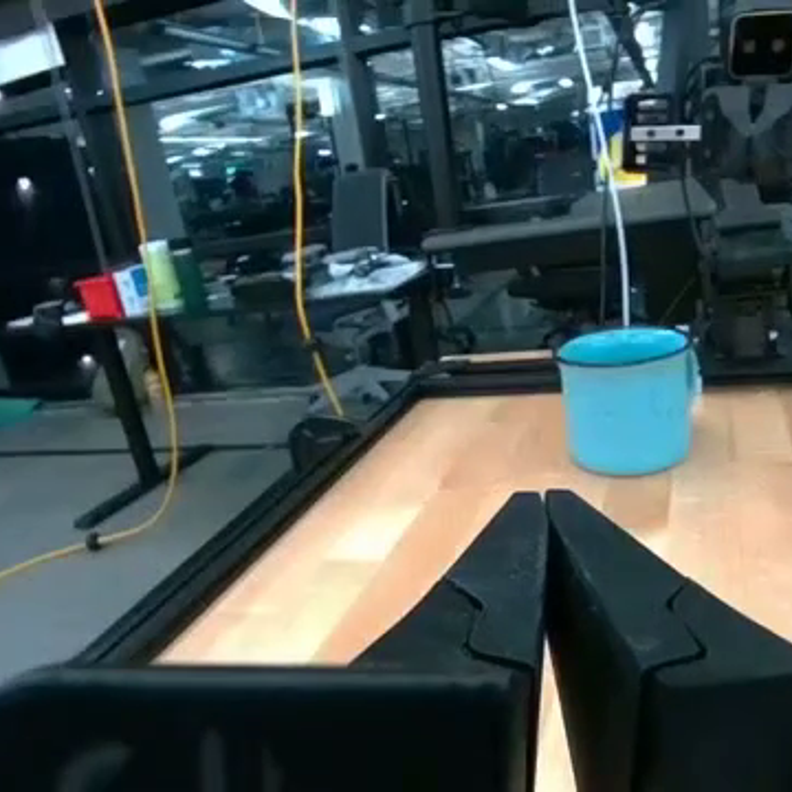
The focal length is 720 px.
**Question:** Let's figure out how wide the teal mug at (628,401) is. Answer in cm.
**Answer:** 10.2

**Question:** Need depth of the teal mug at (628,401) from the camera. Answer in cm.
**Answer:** 53.6

